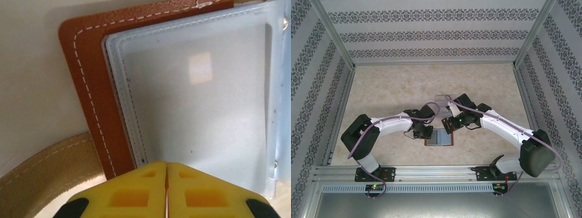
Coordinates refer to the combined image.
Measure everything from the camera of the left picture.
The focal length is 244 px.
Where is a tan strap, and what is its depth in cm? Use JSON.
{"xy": [28, 188], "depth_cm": 8.2}
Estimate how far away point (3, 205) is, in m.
0.076
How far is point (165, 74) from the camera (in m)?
0.083
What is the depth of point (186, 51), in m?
0.082
